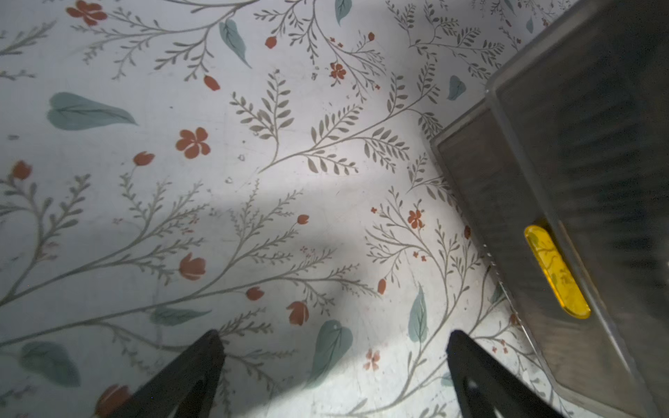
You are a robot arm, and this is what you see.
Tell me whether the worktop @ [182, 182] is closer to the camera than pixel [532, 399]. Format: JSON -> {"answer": false}
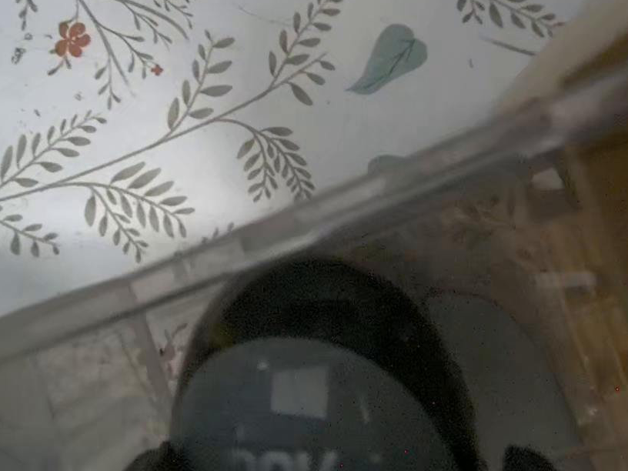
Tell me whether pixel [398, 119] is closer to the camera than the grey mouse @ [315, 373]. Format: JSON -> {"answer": false}
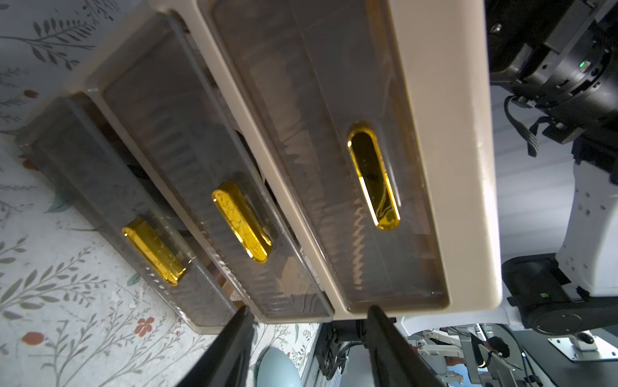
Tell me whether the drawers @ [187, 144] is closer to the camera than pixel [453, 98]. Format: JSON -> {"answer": false}
